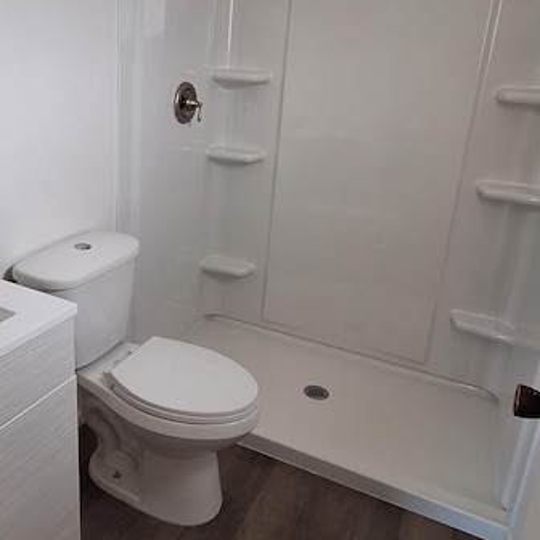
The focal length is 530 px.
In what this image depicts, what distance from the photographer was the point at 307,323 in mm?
2591

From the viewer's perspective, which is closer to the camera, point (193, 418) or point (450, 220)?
point (193, 418)

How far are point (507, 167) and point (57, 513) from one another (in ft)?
6.17

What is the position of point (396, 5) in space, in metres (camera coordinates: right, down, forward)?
(0.48, -1.03, 2.01)

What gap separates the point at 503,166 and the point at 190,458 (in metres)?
1.55

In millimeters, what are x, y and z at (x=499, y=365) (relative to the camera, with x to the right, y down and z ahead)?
(921, 374, 2318)

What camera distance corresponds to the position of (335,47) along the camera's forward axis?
2.13 metres

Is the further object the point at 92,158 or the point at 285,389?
the point at 285,389

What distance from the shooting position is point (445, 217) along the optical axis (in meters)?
2.21

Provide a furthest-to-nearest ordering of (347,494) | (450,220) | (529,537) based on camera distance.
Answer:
(450,220) > (347,494) > (529,537)

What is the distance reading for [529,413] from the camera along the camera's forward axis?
803mm

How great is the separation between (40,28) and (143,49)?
0.44 meters

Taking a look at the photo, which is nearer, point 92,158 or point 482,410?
point 92,158

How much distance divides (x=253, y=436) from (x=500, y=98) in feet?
4.99

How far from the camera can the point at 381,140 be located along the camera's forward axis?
86.5 inches

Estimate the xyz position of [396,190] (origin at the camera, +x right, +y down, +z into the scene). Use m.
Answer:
(0.51, -0.34, 2.24)

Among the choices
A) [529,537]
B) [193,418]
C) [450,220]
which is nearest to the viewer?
[529,537]

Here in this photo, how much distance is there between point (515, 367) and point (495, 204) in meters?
0.60

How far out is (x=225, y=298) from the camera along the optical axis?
2.69 m

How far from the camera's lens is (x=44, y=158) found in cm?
145

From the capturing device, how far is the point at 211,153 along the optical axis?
235cm

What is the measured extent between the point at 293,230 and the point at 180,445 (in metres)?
1.24

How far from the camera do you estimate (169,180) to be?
207 centimetres
